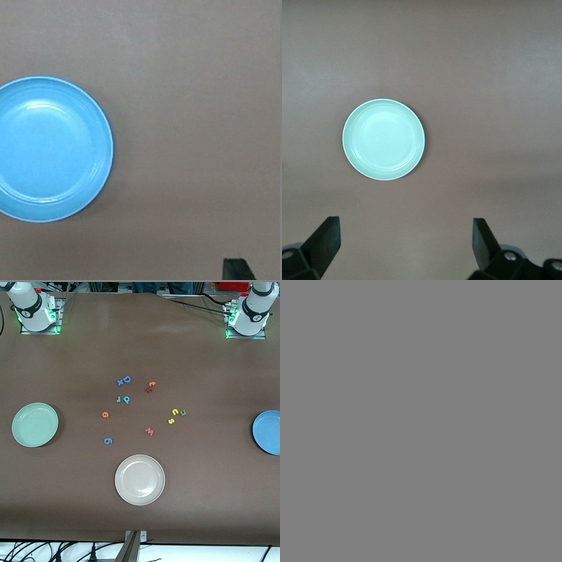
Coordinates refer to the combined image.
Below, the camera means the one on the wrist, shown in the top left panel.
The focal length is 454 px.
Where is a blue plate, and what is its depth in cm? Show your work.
Pixel: (41, 148)
Opposite edges: (39, 76), (39, 222)
Span in the image = 222 - 76 = 146 px
Real span ≈ 19.9 cm
Depth = focal length * real span / span in the image = 454 * 19.9 / 146 = 61.9 cm
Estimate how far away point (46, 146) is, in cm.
62.8
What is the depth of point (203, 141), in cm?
64.4
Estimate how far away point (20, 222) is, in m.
0.63
